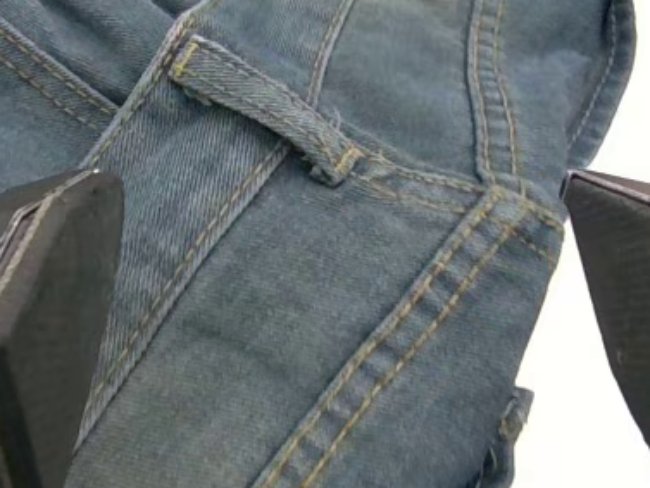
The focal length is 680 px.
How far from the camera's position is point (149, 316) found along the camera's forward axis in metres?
0.161

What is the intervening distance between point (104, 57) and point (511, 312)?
12.8 centimetres

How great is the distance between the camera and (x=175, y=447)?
156 millimetres

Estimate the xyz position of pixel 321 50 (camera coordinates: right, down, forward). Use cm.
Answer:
(-0.1, -5.9, 20.5)

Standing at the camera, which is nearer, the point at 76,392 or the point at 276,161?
the point at 76,392

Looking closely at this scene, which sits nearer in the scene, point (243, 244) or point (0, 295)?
point (0, 295)

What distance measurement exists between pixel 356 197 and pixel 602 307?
9.6 cm

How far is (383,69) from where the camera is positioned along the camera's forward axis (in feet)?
0.694

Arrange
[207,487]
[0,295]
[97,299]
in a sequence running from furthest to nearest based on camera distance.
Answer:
[207,487]
[97,299]
[0,295]

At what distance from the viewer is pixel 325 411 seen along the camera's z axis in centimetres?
16.4

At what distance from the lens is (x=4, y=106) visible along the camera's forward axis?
164 mm

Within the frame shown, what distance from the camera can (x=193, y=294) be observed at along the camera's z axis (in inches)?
6.49

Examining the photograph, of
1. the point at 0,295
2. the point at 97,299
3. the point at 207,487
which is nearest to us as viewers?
the point at 0,295

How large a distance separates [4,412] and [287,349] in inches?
4.18

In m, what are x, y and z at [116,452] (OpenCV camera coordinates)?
(-0.047, 0.047, 0.154)

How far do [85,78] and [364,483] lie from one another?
12.2 cm

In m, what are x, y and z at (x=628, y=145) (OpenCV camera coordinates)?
(0.103, -0.034, 0.235)

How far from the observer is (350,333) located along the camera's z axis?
0.171 meters

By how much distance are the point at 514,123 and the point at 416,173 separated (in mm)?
42

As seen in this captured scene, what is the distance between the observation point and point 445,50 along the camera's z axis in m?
0.223

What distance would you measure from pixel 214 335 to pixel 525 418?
8.1 centimetres

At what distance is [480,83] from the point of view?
0.715ft
